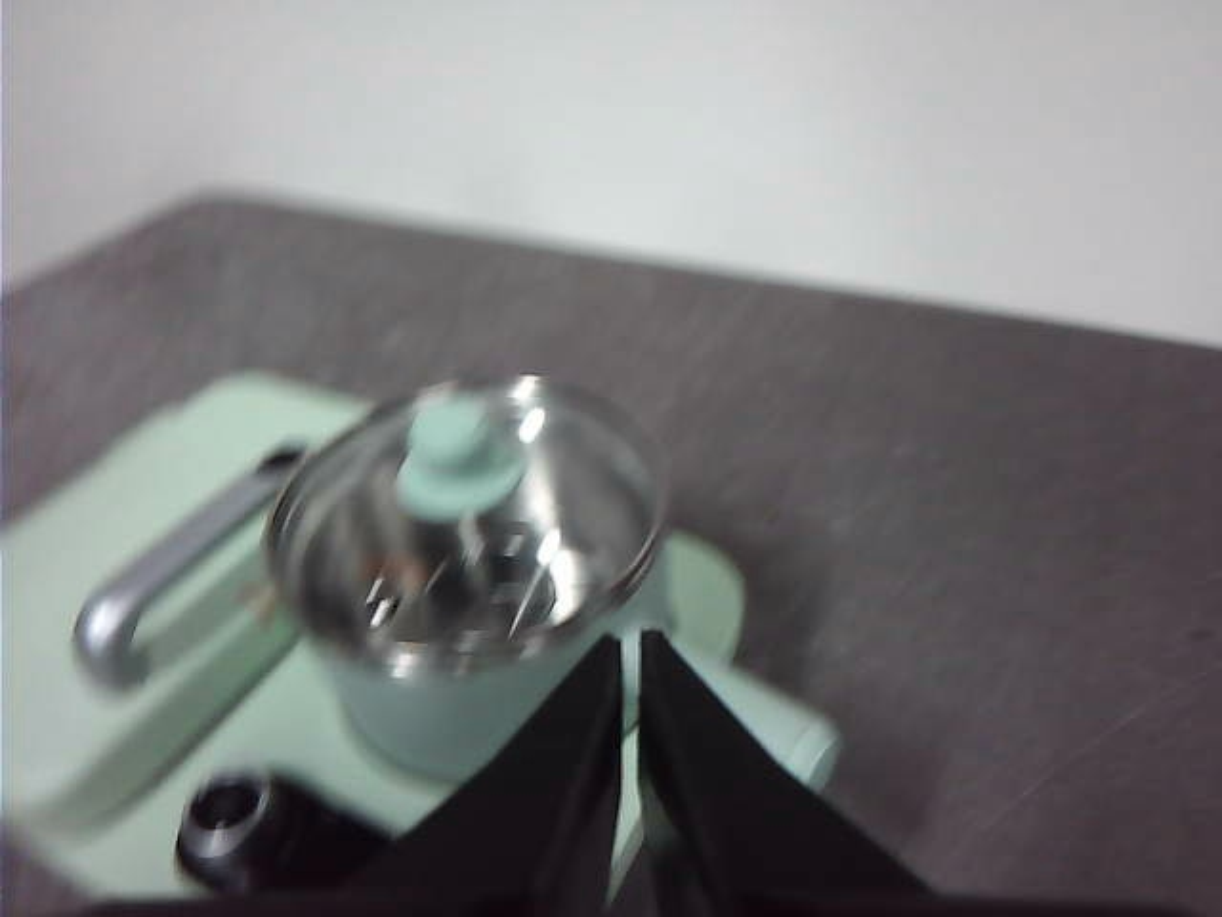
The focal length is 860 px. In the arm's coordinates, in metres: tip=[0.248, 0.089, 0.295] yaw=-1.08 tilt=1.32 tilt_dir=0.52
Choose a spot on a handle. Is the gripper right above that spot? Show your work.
Handle: pixel (107, 619)
Going straight down, the gripper lands: below the image
Gap right in the image ≈ -0.217 m
Gap up in the image ≈ 0.154 m
Image right, in the arm's axes = (cos(yaw), sin(yaw)) = (cos(-1.08), sin(-1.08)) = (0.471, -0.882)
Image up, in the arm's axes = (-sin(yaw), cos(yaw)) = (0.882, 0.471)
Move = gap right * image right + gap up * image up = -0.217 * (0.471, -0.882) + 0.154 * (0.882, 0.471) = (0.034, 0.264) m
Target = tip + move = (0.248, 0.089) + (0.034, 0.264) = (0.282, 0.353) m
Length of the move = sqrt(0.034^2 + 0.264^2) = 0.266 m
Lined up (within 0.02 m)? 0.266 >= 0.02, so no
